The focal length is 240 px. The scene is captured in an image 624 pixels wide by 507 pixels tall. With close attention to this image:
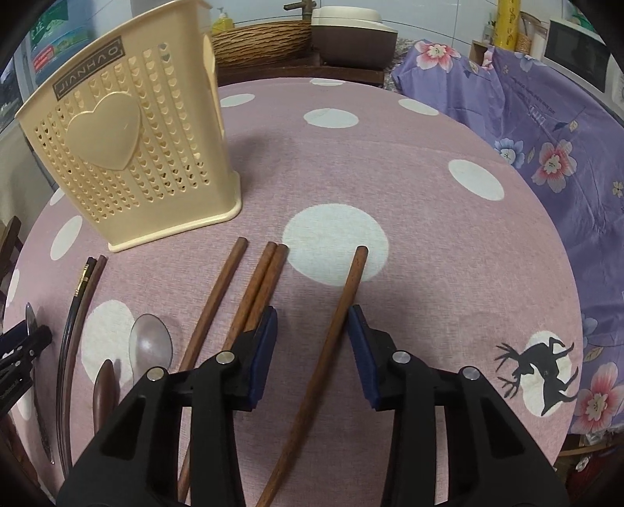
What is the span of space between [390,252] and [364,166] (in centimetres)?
9.7

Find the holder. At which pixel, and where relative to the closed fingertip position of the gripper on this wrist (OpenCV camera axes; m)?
(129,156), offset (-0.111, -0.093, -0.025)

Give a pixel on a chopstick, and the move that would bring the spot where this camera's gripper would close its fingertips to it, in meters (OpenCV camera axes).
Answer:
[335,332], offset (0.011, 0.006, -0.009)

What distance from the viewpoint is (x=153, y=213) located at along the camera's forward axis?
14.6 centimetres

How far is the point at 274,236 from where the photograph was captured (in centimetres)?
16.3

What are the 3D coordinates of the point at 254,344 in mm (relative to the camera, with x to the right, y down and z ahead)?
(-22, 35, 83)

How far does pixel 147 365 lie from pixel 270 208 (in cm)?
14.0

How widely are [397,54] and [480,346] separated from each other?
2.422ft

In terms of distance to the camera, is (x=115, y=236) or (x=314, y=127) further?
(x=314, y=127)

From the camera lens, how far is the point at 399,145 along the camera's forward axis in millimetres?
235

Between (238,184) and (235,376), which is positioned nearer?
(235,376)

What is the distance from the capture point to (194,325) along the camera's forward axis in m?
0.12

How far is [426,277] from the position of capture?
141mm

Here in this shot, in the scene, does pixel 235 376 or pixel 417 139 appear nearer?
pixel 235 376

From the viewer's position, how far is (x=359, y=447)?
8.7 centimetres

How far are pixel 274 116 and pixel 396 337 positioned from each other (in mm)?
296

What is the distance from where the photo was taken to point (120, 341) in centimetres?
11.5

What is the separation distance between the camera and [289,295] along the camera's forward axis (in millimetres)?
137

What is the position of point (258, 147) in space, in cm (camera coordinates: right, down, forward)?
(-5.7, -11.1, 23.3)
